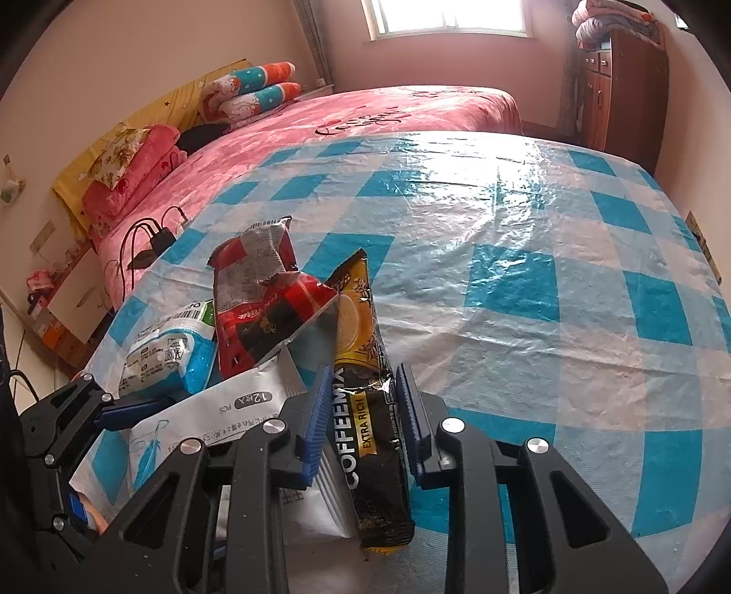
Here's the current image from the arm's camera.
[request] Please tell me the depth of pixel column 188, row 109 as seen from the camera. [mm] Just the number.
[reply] 1433
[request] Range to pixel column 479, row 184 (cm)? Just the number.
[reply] 22.4
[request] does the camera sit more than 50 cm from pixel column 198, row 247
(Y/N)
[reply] N
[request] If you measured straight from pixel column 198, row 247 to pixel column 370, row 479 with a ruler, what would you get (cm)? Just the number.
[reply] 28.8
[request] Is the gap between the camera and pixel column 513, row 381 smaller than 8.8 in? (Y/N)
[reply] Y
